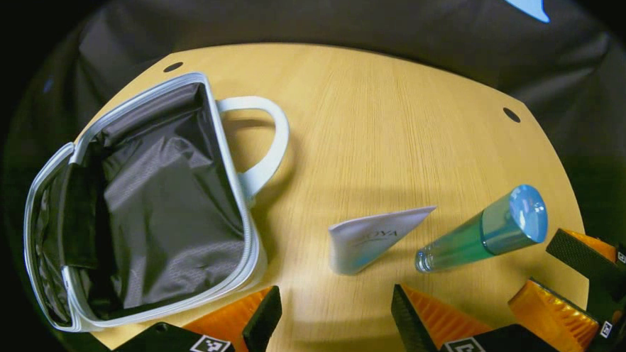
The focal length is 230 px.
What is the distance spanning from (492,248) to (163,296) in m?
0.28

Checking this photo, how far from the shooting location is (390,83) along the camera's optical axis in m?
0.38

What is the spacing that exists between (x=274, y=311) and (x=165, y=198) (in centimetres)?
18.7

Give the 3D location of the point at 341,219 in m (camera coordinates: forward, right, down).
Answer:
(0.220, 0.028, 0.049)

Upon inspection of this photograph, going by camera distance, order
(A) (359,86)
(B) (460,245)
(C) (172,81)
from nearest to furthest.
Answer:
(B) (460,245) → (C) (172,81) → (A) (359,86)

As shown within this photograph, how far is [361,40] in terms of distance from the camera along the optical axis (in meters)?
0.44

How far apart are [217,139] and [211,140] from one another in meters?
0.08

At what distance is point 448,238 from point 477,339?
0.347ft

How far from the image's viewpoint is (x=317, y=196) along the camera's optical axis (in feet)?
0.78

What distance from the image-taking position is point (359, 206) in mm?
229

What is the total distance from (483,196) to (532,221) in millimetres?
187

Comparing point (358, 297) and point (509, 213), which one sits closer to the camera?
point (509, 213)

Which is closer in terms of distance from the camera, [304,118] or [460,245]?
[460,245]

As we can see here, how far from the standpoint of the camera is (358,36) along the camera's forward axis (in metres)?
0.43

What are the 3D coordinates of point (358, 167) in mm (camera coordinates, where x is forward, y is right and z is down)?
(258, 52, -11)

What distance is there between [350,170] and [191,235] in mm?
188

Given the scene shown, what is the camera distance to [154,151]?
0.25 meters

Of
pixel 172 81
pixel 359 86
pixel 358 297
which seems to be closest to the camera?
pixel 358 297

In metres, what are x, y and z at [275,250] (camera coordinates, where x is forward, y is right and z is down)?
(0.202, -0.037, 0.079)

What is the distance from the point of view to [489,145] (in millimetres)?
290

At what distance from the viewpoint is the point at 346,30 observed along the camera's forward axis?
1.379ft

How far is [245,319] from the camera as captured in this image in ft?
0.30
